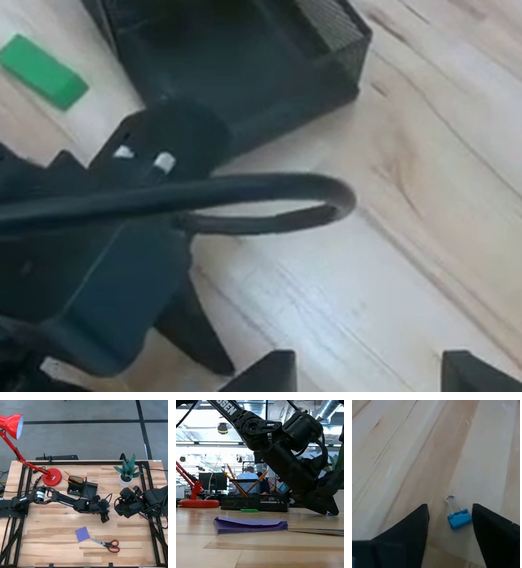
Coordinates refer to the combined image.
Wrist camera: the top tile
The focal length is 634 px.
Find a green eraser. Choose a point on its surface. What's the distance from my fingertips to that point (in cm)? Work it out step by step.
Where the fingertips would meet: at (370, 371), depth ≈ 10.9 cm
Green eraser: at (43, 72), depth ≈ 33.4 cm
Ahead = object depth − fingertip depth = 33.4 − 10.9 = 22.5 cm
Right of the fingertips ≈ -15.2 cm
Down from the fingertips ≈ -12.0 cm
Straight-line distance = √(ahead² + right² + down²) = √(22.5² + (-15.2)² + (-12.0)²) = 29.7 cm
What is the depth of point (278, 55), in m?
0.353
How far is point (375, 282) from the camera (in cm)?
31.3
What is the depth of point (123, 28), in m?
0.342
